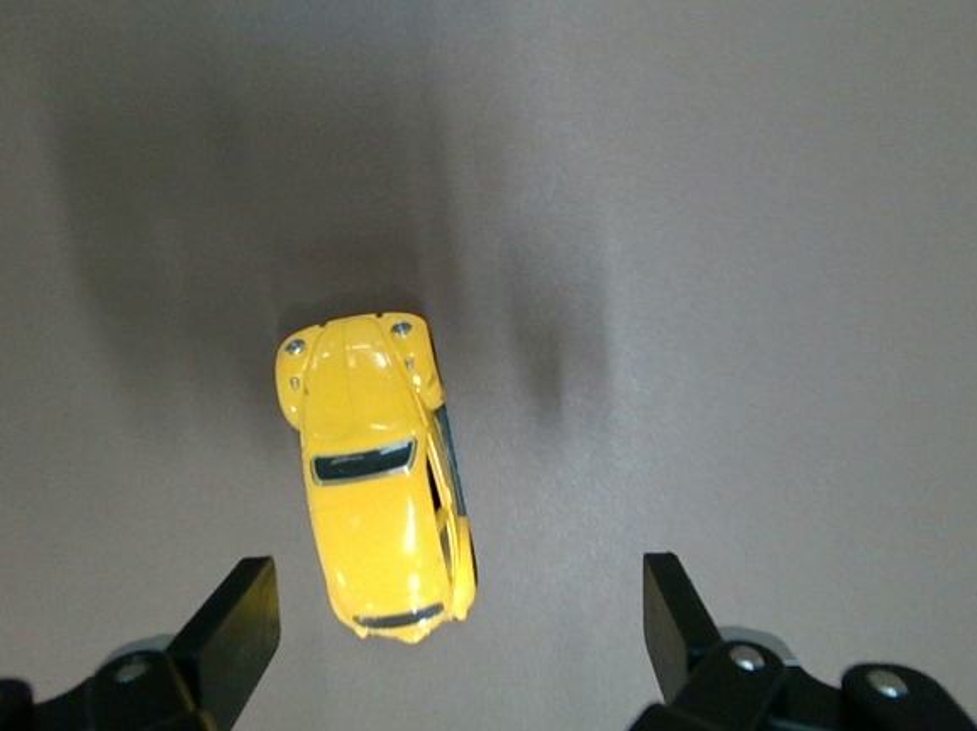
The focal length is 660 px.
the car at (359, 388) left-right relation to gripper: Left
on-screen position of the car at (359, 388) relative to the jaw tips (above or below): Above
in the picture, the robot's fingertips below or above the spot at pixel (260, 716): Above
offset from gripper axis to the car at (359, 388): Left: 3 cm, then up: 4 cm
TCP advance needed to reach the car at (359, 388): 1 cm
